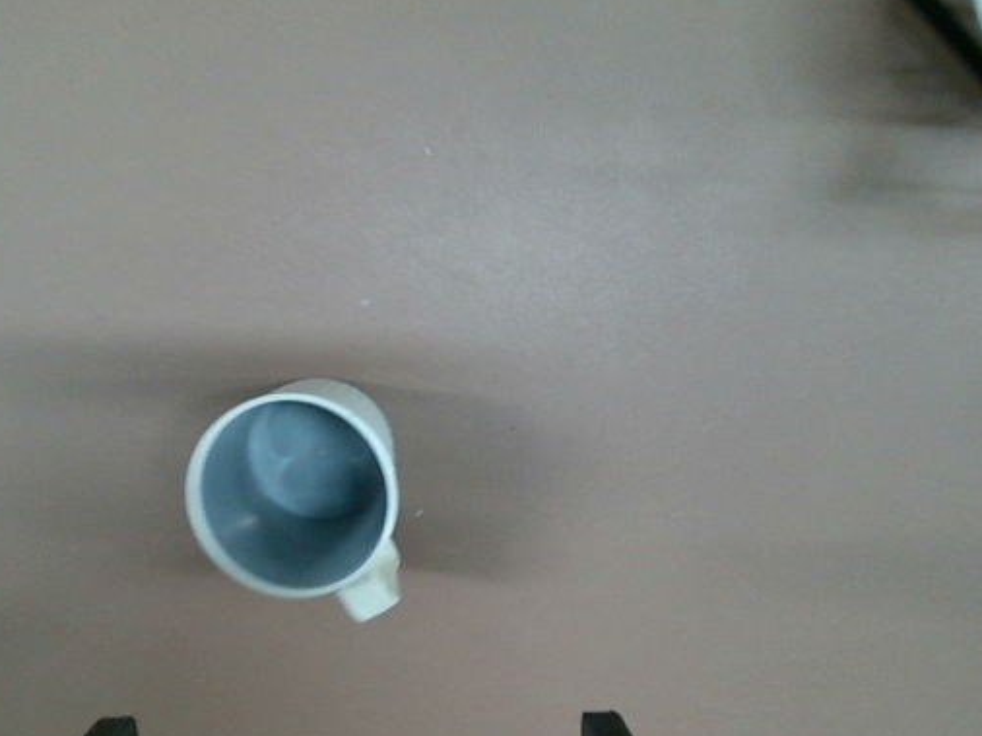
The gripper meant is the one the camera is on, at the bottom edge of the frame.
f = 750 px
the cup near (294, 482) camera range (millimetres): 382
lateral correction for the cup near (294, 482): left
the cup near (294, 482) above/below tool axis (wrist cam) (millimetres): up: 18
